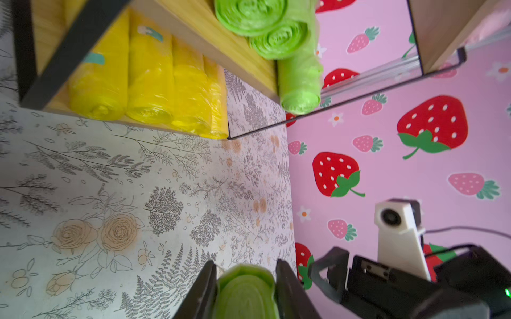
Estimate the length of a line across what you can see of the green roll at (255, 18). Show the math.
True size ≈ 4.8 cm
Edges: (217, 18), (282, 18)
Size in the image = 282 − 217 = 65 px
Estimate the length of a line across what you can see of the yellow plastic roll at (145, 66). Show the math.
True size ≈ 5.2 cm
Edges: (129, 66), (172, 68)
Size in the image = √((172 − 129)² + (68 − 66)²) = 43 px
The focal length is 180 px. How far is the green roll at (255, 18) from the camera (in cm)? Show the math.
Depth = focal length × true size ÷ size in the image = 180 × 4.8 ÷ 65 = 13.3 cm
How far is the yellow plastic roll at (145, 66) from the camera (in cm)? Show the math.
Depth = focal length × true size ÷ size in the image = 180 × 5.2 ÷ 43 = 21.8 cm
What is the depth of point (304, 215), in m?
0.721
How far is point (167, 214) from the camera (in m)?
0.256
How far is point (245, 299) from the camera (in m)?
0.076
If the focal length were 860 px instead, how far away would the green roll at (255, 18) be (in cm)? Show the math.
Depth = focal length × true size ÷ size in the image = 860 × 4.8 ÷ 65 = 63.5 cm
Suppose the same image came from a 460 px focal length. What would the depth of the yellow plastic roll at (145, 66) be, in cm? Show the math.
Depth = focal length × true size ÷ size in the image = 460 × 5.2 ÷ 43 = 55.6 cm
